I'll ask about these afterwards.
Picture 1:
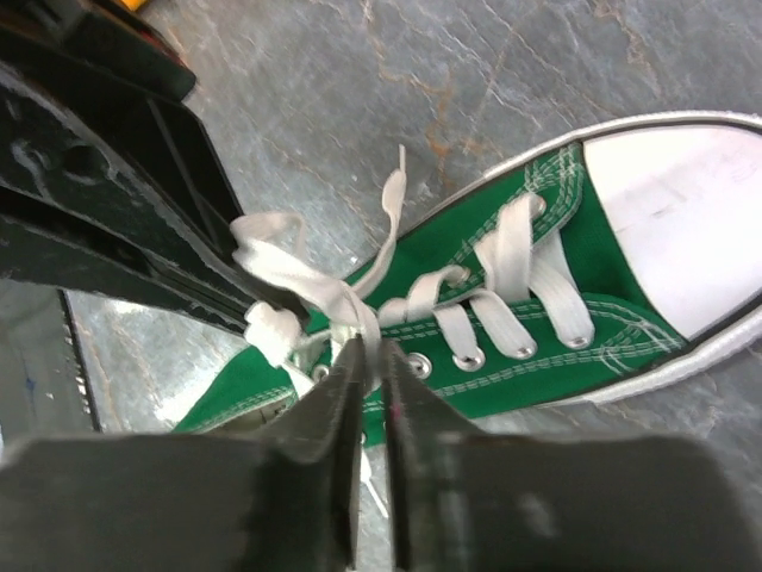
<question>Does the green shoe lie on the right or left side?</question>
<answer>right</answer>
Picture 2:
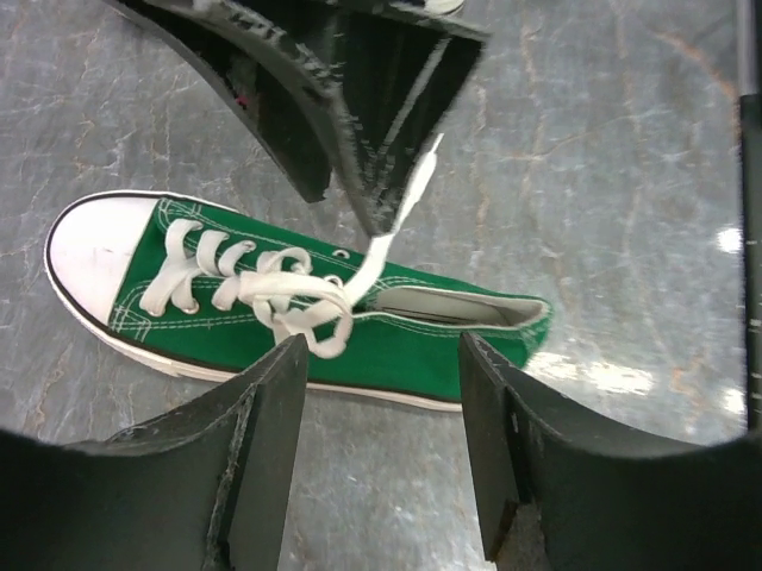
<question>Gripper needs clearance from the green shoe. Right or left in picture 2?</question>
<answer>right</answer>
